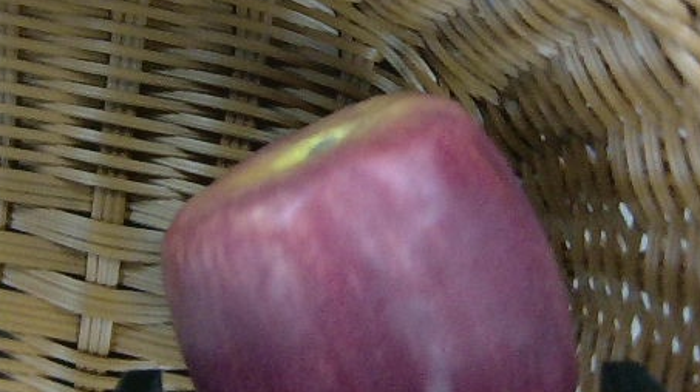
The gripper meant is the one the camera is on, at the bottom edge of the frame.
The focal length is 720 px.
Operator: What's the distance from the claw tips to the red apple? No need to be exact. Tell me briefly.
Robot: 2 inches from the fingertips.
